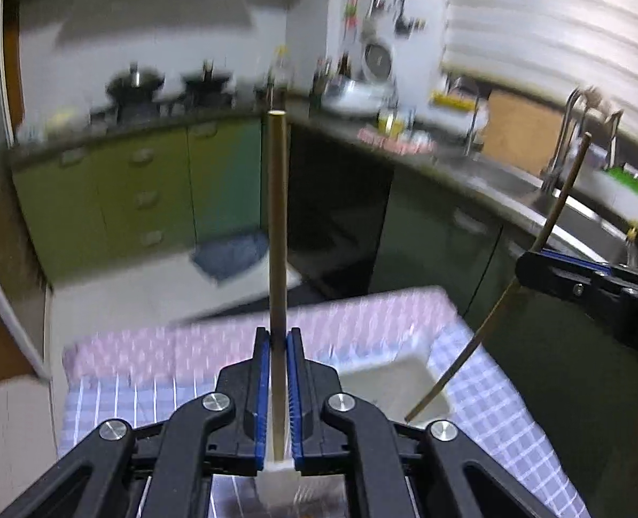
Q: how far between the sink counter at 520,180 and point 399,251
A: About 527 mm.
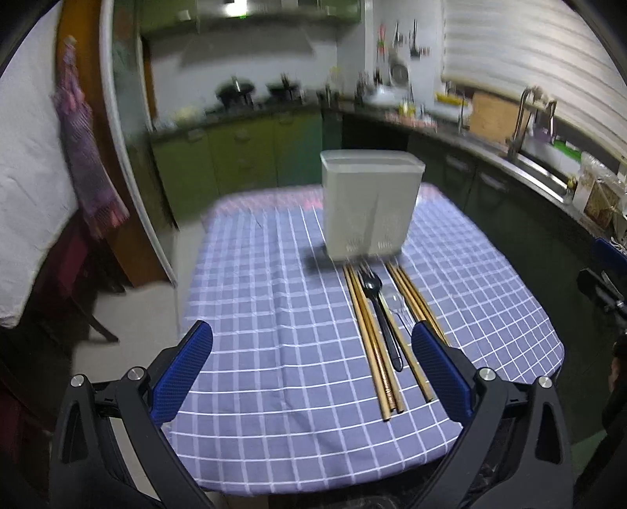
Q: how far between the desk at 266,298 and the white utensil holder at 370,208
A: About 199 mm.
